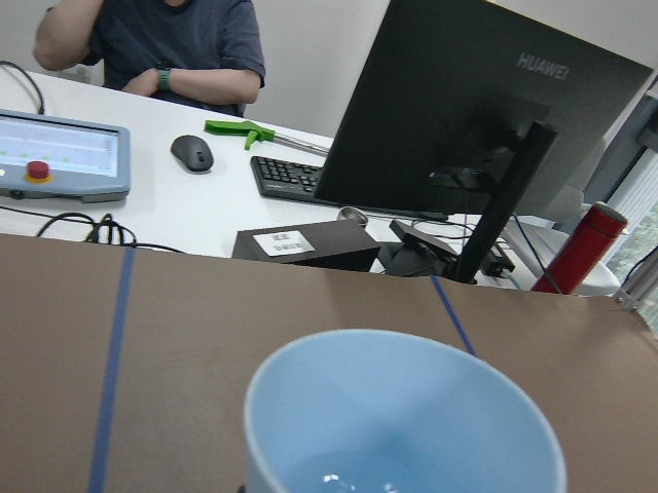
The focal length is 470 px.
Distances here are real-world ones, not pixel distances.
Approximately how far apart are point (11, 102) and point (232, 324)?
0.68m

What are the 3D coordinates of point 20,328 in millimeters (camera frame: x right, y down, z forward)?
(-262, 71, 401)

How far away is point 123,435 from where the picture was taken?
0.36 meters

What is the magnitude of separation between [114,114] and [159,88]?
29.9 centimetres

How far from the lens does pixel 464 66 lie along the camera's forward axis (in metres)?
0.60

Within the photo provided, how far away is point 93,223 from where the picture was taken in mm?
613

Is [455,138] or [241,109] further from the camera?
[241,109]

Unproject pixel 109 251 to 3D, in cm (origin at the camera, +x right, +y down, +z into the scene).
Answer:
(-23.3, 0.7, 50.2)

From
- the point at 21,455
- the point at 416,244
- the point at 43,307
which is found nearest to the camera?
the point at 21,455

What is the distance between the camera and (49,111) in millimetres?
865

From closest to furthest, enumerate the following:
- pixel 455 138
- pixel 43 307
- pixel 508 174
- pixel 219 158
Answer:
pixel 43 307 → pixel 455 138 → pixel 508 174 → pixel 219 158

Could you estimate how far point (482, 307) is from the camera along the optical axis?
2.035 ft

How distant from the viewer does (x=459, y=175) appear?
71.9 cm

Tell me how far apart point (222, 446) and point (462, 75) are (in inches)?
20.08

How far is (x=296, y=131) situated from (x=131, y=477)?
88.3cm

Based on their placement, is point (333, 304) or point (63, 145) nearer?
point (333, 304)

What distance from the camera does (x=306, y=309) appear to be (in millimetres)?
520

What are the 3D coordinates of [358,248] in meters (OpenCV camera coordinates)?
(0.041, 0.005, 0.673)

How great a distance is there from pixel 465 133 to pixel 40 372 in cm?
57.4

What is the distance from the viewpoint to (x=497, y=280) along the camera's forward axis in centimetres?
88.1

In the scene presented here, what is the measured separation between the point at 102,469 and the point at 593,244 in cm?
72.0

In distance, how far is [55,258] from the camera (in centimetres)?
47.1

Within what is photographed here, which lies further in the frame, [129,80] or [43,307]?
[129,80]
